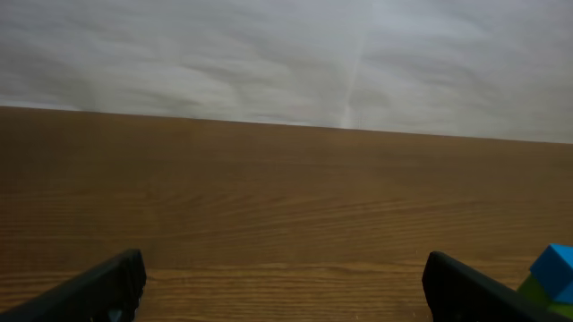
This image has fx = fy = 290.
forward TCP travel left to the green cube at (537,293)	0.08 m
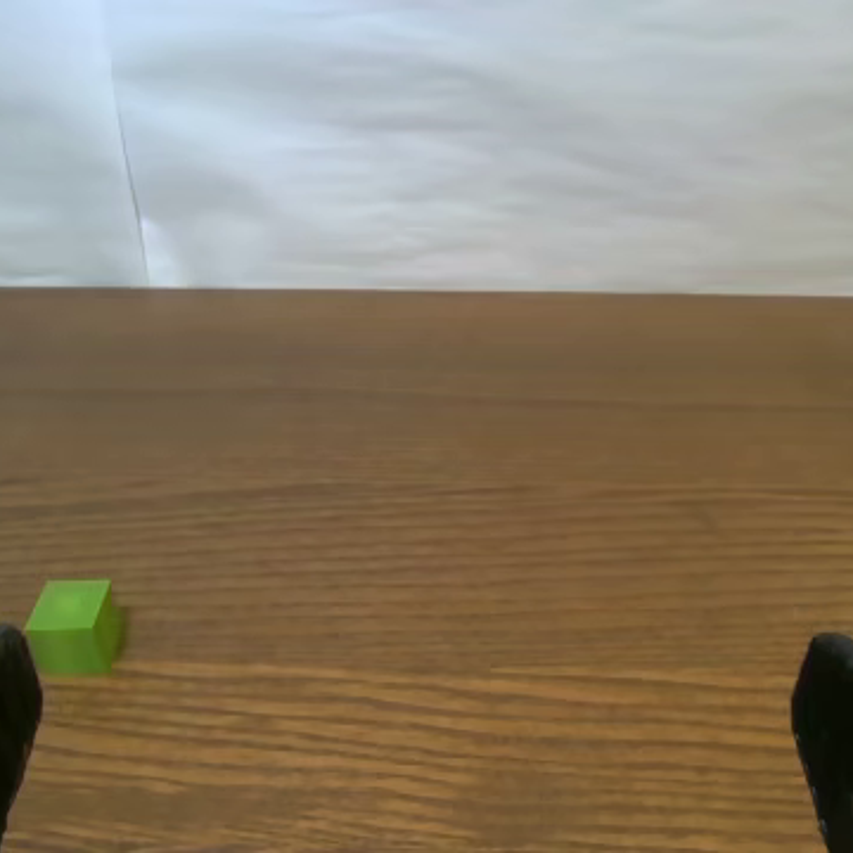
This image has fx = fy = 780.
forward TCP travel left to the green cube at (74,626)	0.13 m
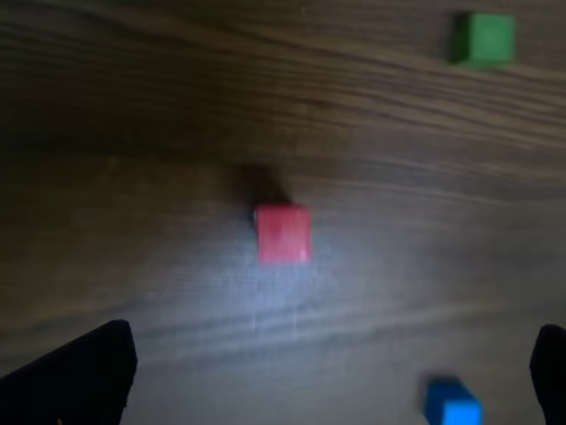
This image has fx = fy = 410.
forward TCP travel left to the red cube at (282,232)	0.10 m
